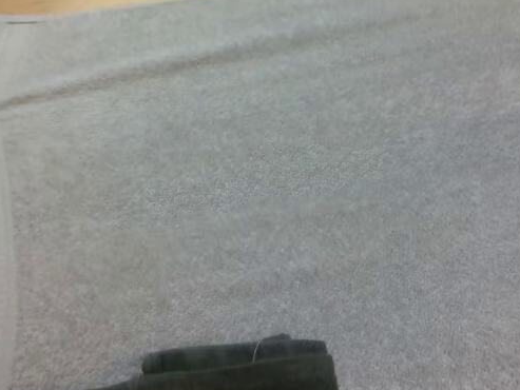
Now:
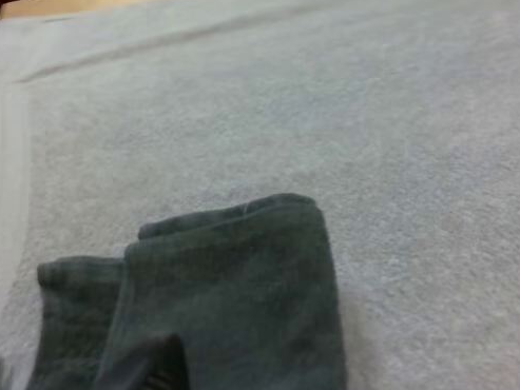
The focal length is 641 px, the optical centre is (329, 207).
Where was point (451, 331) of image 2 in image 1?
out of view
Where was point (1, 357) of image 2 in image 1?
out of view
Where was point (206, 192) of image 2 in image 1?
[207, 283]
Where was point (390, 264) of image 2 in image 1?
out of view
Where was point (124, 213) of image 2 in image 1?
[123, 305]
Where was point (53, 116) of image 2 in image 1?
[30, 161]
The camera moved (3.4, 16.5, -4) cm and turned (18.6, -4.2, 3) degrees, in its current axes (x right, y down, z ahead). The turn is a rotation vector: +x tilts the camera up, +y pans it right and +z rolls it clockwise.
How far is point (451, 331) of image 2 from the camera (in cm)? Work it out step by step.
Same point in image 1: out of view, so can't triangulate
Estimated depth ≈ 30.0 cm
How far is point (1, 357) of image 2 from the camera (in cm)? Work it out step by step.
Same point in image 1: out of view, so can't triangulate
Estimated depth ≈ 30.4 cm
